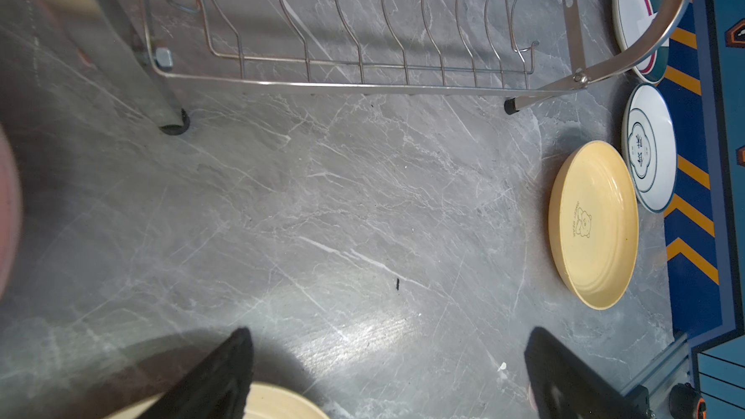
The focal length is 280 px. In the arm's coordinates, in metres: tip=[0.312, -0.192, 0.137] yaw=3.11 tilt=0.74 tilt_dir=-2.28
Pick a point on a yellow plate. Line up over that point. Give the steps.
Yellow plate: pixel (593, 222)
Spot straight below the gripper: (302, 274)
Error right in the image ~ 0.404 m
Error up in the image ~ 0.025 m
Image right, in the arm's axes = (cos(yaw), sin(yaw)) = (cos(3.11), sin(3.11)) = (-1.000, 0.032)
Image up, in the arm's axes = (-sin(yaw), cos(yaw)) = (-0.032, -1.000)
Move = error right * image right + error up * image up = 0.404 * (-1.000, 0.032) + 0.025 * (-0.032, -1.000) = (-0.405, -0.012) m
Target = tip + move = (0.312, -0.192) + (-0.405, -0.012) = (-0.093, -0.204) m
Distance to move = sqrt((-0.405)**2 + (-0.012)**2) = 0.405 m
Already lined up (within 0.02 m)? 0.405 >= 0.02, so no
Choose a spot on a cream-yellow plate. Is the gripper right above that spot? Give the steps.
Cream-yellow plate: pixel (280, 416)
Spot straight below the gripper: (302, 274)
Error right in the image ~ -0.012 m
Error up in the image ~ -0.085 m
Image right, in the arm's axes = (cos(yaw), sin(yaw)) = (cos(3.11), sin(3.11)) = (-1.000, 0.032)
Image up, in the arm's axes = (-sin(yaw), cos(yaw)) = (-0.032, -1.000)
Move = error right * image right + error up * image up = -0.012 * (-1.000, 0.032) + (-0.085) * (-0.032, -1.000) = (0.015, 0.085) m
Target = tip + move = (0.312, -0.192) + (0.015, 0.085) = (0.327, -0.107) m
Distance to move = sqrt(0.015**2 + 0.085**2) = 0.086 m
Lined up (within 0.02 m)? 0.086 >= 0.02, so no
